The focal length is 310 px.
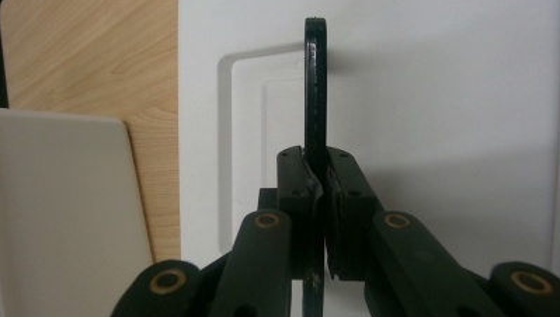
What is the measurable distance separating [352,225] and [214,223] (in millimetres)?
167

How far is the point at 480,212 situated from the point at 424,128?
0.048 m

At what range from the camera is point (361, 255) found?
0.254 ft

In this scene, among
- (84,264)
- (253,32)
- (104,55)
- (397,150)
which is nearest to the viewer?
(397,150)

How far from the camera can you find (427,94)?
0.492 ft

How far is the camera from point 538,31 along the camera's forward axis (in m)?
0.124

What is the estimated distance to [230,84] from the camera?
0.216 meters

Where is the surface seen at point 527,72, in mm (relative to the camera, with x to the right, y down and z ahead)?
(106, -37, 127)

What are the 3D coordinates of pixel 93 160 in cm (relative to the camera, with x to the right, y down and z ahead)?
(-16.6, 0.2, 27.4)

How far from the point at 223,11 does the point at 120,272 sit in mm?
234

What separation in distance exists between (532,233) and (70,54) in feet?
1.578

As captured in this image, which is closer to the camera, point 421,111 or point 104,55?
point 421,111

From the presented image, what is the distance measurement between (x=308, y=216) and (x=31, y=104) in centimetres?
54.9

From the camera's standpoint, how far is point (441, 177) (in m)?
0.151

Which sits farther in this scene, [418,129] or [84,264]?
[84,264]

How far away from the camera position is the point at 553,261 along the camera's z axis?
131mm

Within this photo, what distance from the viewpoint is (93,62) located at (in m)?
0.355

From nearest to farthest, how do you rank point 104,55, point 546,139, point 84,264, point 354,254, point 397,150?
point 354,254 → point 546,139 → point 397,150 → point 84,264 → point 104,55

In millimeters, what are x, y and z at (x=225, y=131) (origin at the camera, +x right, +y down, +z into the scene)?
(-39, -19, 217)

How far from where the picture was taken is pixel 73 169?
0.258 m

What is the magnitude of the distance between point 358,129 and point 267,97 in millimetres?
63

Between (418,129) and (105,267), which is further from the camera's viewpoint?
(105,267)

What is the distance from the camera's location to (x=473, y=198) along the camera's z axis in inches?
5.69
